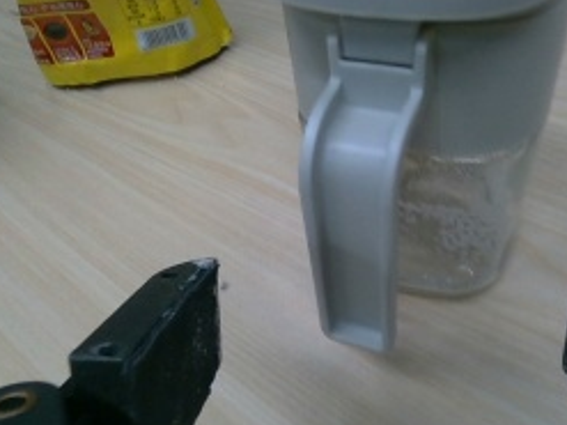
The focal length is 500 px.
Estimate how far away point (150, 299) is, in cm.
7.9
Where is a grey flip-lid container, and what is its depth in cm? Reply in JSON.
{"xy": [494, 1], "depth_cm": 9.9}
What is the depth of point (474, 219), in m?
0.15
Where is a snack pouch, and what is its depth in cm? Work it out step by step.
Location: (113, 28)
Endpoints: (26, 32), (230, 32)
Span in the image = 230 - 26 = 204 px
Physical span ≈ 11.1 cm
Depth = focal length * physical span / span in the image = 500 * 11.1 / 204 = 27.2 cm
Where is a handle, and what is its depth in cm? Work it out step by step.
Location: (370, 99)
Endpoints: (301, 177), (396, 189)
Span in the image = sqrt((396 - 301)^2 + (189 - 177)^2) = 96 px
Physical span ≈ 2.2 cm
Depth = focal length * physical span / span in the image = 500 * 2.2 / 96 = 11.5 cm
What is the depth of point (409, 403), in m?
0.16
